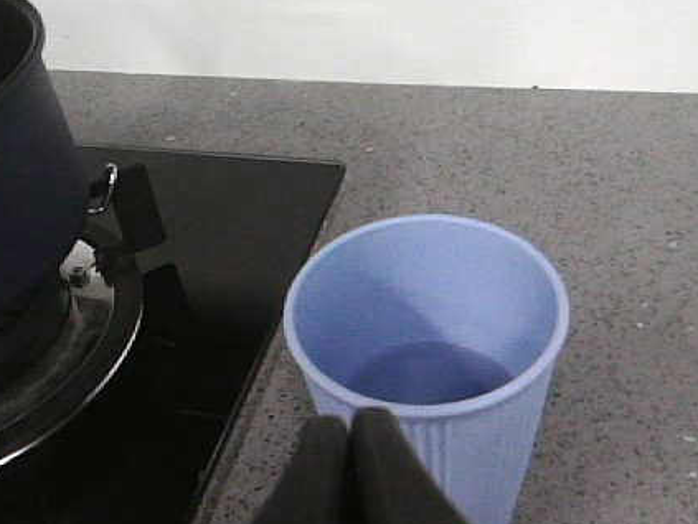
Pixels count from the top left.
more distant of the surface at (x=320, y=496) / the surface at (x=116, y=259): the surface at (x=116, y=259)
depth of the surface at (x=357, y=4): 51 cm
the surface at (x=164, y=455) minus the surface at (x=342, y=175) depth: -13 cm
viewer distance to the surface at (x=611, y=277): 39 cm
